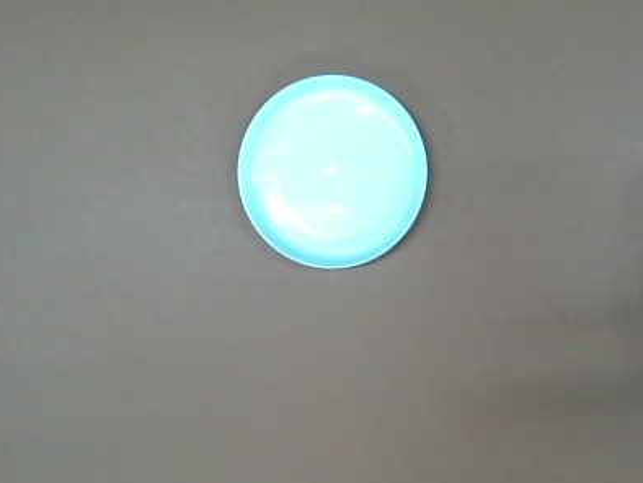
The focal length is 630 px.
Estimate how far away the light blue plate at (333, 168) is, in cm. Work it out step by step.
Actual size: about 18.5 cm
Opposite edges: (332, 75), (332, 268)
Size in pixels = 268 - 75 = 193 px
Distance from the camera = focal length * actual size / size in pixels = 630 * 18.5 / 193 = 60.4 cm
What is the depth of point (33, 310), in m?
0.661
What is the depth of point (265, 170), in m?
0.625
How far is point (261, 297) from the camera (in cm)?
64.8
